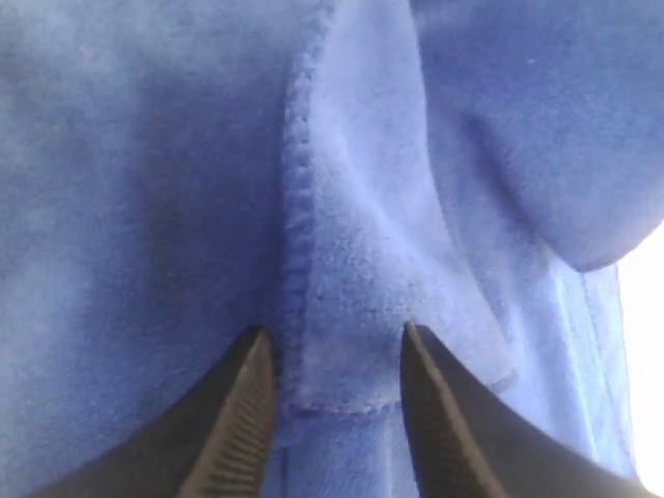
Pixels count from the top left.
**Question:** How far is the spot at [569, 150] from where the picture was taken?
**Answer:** Around 174 millimeters.

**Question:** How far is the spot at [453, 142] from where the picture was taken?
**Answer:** Around 188 millimeters.

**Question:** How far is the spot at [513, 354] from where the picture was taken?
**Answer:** Around 203 millimeters.

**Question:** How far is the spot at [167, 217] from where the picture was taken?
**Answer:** Around 124 millimeters.

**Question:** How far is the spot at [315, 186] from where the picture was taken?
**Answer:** Around 120 millimeters.

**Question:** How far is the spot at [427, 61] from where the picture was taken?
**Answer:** Around 180 millimeters.

